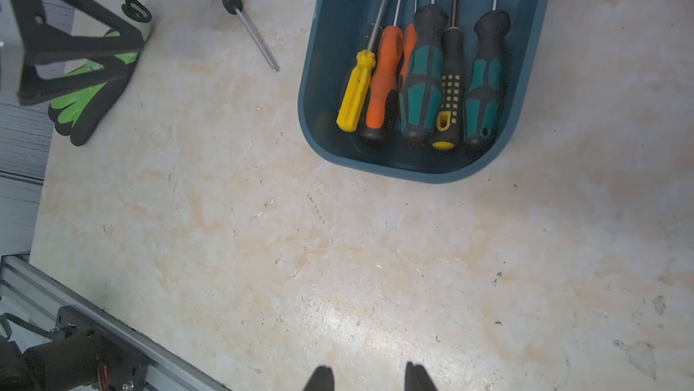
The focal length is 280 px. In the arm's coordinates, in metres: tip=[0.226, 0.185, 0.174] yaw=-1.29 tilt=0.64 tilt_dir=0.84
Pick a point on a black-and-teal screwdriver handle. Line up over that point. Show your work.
Black-and-teal screwdriver handle: at (483, 97)
Where the gripper would land: (439, 283)
Offset right in the image ~ 0.038 m
Offset up in the image ~ 0.137 m
Image right, in the arm's axes = (cos(yaw), sin(yaw)) = (cos(-1.29), sin(-1.29)) = (0.277, -0.961)
Image up, in the arm's axes = (-sin(yaw), cos(yaw)) = (0.961, 0.277)
Move = offset right * image right + offset up * image up = 0.038 * (0.277, -0.961) + 0.137 * (0.961, 0.277) = (0.142, 0.001) m
New position = tip + move = (0.226, 0.185) + (0.142, 0.001) = (0.368, 0.186) m
Length of the move = sqrt(0.142**2 + 0.001**2) = 0.142 m
Lined up before the move (within 0.02 m)? 0.142 >= 0.02, so no
